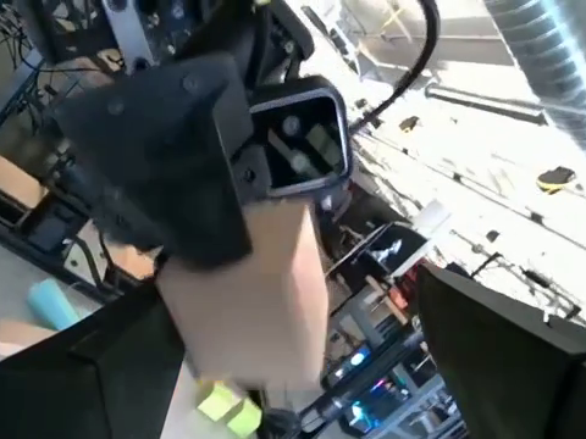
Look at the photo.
| the spot at pixel (581,166) camera range | 10.4 ft. |
| the spot at pixel (16,246) camera range | 1.4 ft. |
| the spot at pixel (541,150) camera range | 11.3 ft. |
| the spot at pixel (245,254) camera range | 0.3 ft. |
| the spot at pixel (392,350) camera range | 8.3 ft. |
| the spot at pixel (14,132) camera range | 6.7 ft. |
| dist the spot at pixel (16,246) to the spot at pixel (541,150) | 12.8 ft. |
